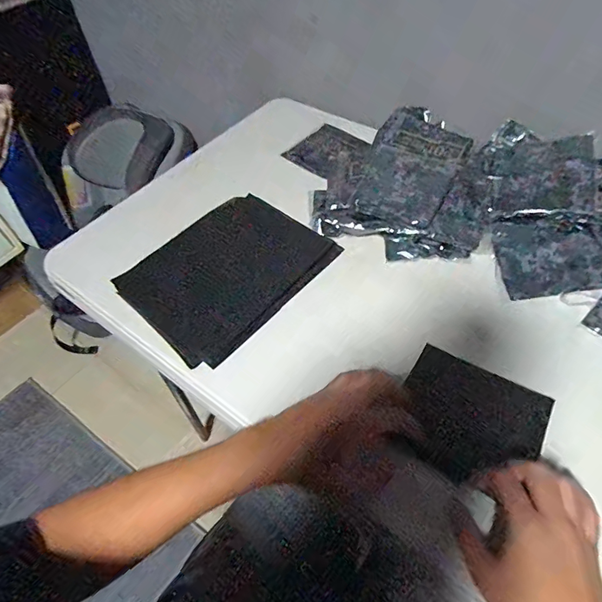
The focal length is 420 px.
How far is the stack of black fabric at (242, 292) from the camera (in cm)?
61.4
